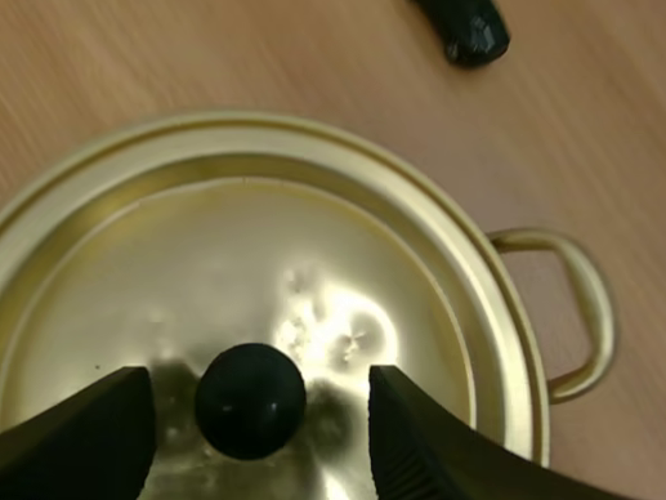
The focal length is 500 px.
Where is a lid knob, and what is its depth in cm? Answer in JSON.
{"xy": [250, 401], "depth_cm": 11.2}
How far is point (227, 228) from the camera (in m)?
0.15
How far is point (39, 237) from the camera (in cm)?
13.7
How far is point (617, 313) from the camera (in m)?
0.24
